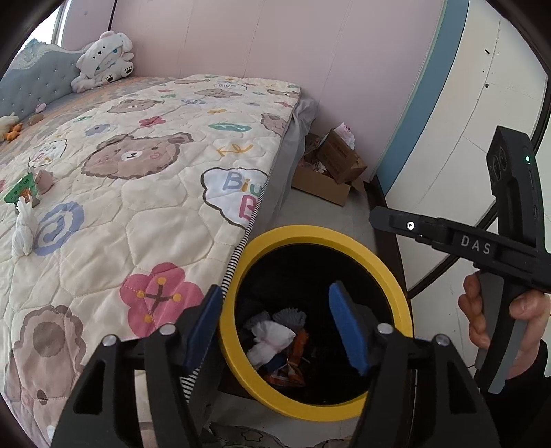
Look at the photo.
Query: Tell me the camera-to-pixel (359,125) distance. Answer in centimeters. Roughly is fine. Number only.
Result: 133
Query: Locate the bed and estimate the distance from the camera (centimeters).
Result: (165,221), 23cm
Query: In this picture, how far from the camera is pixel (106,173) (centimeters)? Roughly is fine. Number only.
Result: 26
